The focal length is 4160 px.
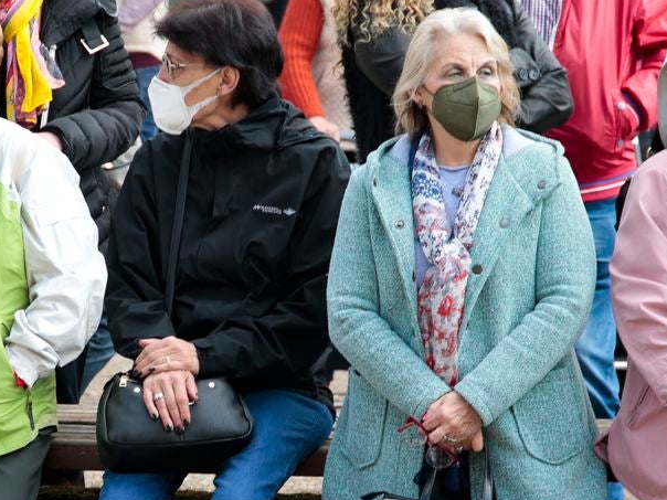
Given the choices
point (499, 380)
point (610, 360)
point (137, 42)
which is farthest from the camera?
point (137, 42)

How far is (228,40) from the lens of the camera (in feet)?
29.3

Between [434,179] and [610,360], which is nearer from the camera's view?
[434,179]

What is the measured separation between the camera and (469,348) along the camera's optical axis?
828cm

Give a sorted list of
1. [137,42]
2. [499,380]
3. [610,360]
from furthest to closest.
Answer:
1. [137,42]
2. [610,360]
3. [499,380]

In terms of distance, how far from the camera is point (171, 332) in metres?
8.85

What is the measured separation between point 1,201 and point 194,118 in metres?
0.51

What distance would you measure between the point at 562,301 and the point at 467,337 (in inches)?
8.0

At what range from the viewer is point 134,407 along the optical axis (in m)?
8.45

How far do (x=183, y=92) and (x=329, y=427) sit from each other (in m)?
0.78

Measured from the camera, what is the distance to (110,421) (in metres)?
8.43

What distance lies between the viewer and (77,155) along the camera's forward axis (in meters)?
9.84

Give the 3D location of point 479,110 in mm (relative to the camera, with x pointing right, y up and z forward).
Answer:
(292, 278, 8340)

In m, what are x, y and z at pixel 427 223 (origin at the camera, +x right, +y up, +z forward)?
(0.19, 0.05, 8.43)

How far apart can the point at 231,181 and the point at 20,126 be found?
770 millimetres

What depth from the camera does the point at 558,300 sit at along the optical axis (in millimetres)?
8266

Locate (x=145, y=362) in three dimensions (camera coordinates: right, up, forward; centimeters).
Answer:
(-39, -23, 852)

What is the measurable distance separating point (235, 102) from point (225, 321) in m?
0.53

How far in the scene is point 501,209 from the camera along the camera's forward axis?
8353 millimetres

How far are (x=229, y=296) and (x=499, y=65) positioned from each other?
2.65ft

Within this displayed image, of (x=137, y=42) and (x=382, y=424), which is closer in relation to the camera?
(x=382, y=424)

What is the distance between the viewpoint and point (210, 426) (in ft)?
27.7
